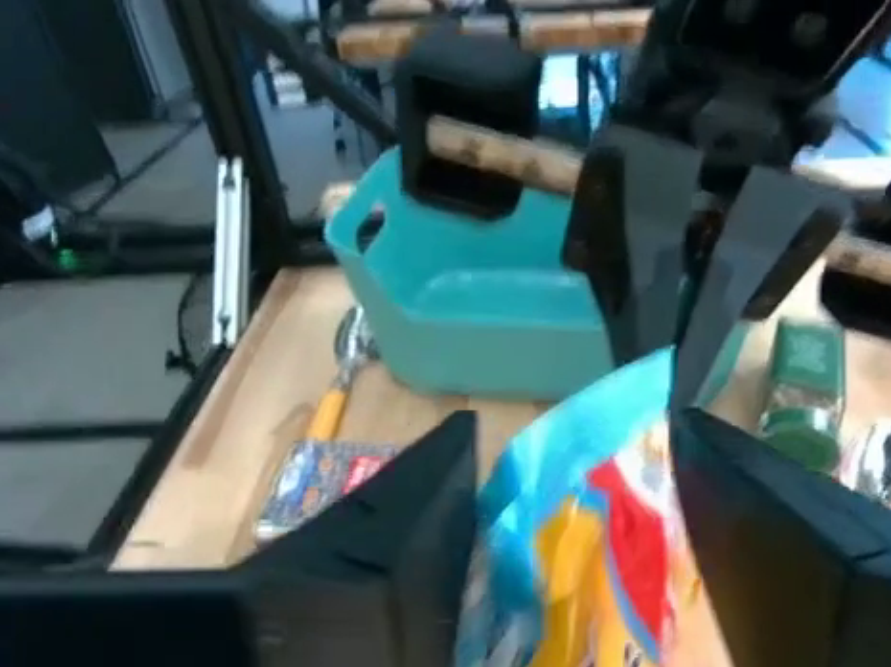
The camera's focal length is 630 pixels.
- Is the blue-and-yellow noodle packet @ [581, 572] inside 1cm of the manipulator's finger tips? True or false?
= False.
